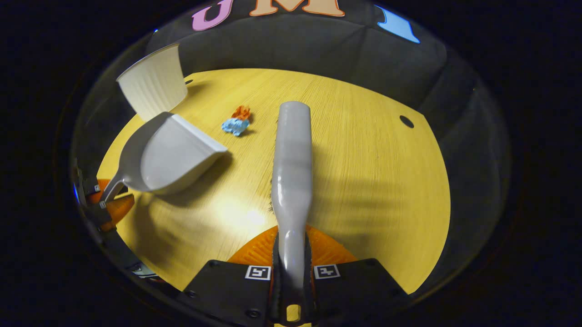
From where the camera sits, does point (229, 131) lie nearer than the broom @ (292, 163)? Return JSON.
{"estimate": false}
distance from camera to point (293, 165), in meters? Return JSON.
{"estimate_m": 0.106}
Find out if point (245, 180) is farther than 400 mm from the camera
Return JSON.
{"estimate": false}
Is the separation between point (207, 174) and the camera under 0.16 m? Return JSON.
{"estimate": false}
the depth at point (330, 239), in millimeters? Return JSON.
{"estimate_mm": 107}
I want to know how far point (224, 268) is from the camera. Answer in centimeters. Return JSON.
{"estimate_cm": 6.5}
